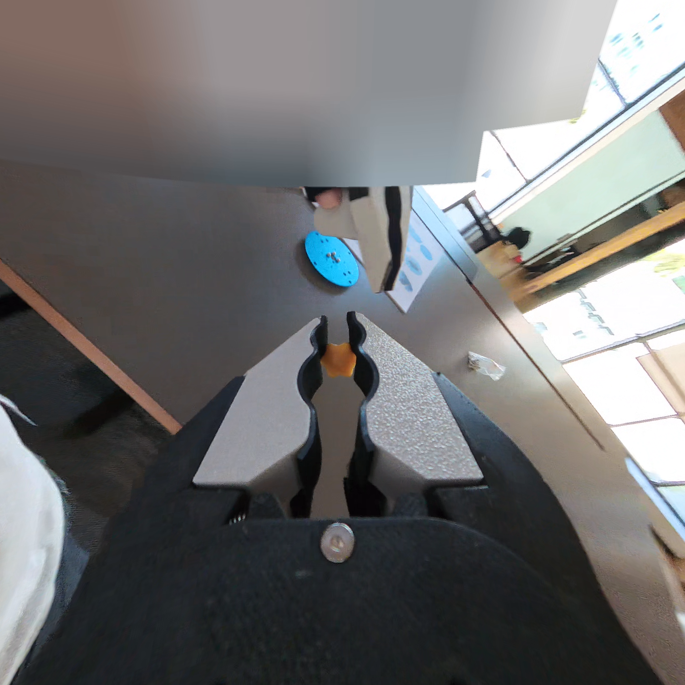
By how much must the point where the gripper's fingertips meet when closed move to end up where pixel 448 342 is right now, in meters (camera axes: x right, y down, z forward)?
(0.171, 0.013, 0.306)

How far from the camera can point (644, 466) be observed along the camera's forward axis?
161.60 inches

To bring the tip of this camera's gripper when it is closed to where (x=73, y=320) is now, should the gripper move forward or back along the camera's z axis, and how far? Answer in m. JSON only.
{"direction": "forward", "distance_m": 0.023}

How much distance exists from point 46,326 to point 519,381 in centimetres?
142.9

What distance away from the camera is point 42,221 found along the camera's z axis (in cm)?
18.7

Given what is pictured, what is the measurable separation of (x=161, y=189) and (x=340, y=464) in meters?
0.286

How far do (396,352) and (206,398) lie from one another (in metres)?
0.158

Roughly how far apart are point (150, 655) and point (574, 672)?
5.6cm

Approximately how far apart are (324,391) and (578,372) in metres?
4.724

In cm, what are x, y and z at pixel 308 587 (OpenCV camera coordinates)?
(-0.5, 3.8, 4.5)

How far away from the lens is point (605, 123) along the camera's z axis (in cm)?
250.0

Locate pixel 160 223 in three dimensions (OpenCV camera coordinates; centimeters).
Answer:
(-15.1, -9.8, 23.8)

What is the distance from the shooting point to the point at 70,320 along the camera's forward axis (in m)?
0.175

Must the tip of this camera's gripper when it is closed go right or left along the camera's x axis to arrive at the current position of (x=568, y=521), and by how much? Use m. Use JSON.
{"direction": "right", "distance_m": 0.046}

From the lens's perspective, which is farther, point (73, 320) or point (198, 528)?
point (73, 320)

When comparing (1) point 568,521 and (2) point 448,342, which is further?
(2) point 448,342

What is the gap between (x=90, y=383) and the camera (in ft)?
3.361

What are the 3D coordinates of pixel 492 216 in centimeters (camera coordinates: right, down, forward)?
(163.7, -137.9, 314.4)

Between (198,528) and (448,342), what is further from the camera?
(448,342)

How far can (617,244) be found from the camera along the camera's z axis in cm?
255.7

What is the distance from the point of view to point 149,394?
0.185 metres

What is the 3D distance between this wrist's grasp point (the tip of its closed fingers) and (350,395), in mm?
151

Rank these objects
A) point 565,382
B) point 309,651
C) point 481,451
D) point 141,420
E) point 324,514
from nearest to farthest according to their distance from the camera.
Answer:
1. point 309,651
2. point 481,451
3. point 324,514
4. point 565,382
5. point 141,420

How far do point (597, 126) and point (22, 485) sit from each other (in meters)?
3.946

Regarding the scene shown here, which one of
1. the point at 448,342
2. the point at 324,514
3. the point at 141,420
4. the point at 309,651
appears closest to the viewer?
the point at 309,651

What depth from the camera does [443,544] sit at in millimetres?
50

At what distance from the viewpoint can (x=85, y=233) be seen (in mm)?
200
